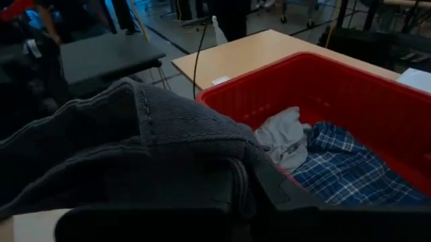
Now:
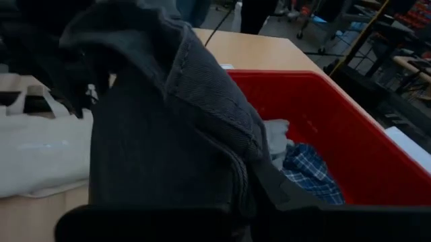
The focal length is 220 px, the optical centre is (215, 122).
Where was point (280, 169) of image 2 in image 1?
[306, 155]
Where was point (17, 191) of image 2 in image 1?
out of view
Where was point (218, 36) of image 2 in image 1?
[204, 55]
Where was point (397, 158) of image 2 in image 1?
[418, 100]
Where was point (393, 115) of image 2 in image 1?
[411, 55]
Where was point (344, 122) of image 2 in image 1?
[350, 86]
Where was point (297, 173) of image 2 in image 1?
[324, 153]
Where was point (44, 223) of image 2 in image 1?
out of view
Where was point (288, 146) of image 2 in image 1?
[305, 130]
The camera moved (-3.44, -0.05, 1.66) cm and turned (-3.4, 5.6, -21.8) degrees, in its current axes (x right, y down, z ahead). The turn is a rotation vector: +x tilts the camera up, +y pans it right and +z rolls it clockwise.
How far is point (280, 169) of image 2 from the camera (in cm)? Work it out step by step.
In image 1: (306, 155)
Lens distortion: small
Without the rotation = (306, 155) rotated by (3.4, -5.6, 21.8) degrees = (266, 167)
Parallax in x = 266 - 280 = -14 px
Pixels from centre = 266 - 215 = 51 px
Depth = (focal length · move right - pixels from centre · move ahead) / parallax = (220 · (-3.44) - 51 · 1.66) / (-14) = (-756.8 - 84.66) / (-14) = -841.46 / (-14) = 60.1 cm
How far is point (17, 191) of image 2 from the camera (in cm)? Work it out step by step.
In image 1: out of view, so can't triangulate
Depth ≈ 45.7 cm
